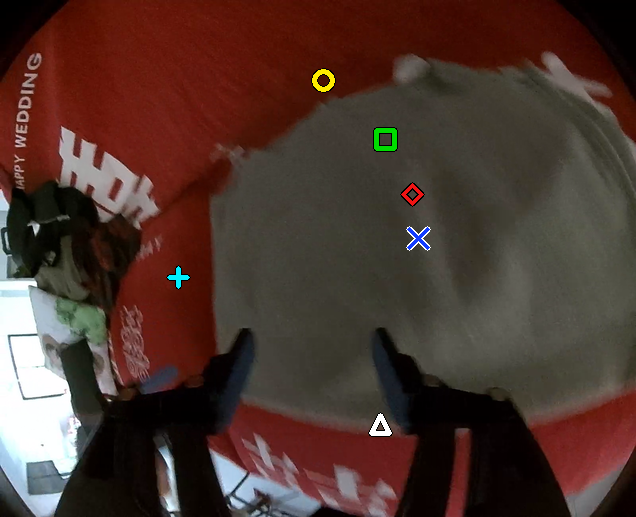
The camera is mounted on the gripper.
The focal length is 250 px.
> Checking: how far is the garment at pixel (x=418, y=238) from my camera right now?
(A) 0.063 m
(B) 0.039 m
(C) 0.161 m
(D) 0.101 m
(C) 0.161 m
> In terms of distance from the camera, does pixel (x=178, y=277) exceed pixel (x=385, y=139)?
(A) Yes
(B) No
(A) Yes
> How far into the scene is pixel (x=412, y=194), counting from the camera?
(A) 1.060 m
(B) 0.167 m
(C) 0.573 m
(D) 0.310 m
(B) 0.167 m
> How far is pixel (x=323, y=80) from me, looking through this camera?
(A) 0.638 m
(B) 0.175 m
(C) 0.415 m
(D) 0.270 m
(B) 0.175 m
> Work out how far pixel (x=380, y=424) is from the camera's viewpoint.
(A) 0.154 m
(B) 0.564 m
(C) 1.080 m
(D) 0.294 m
(A) 0.154 m
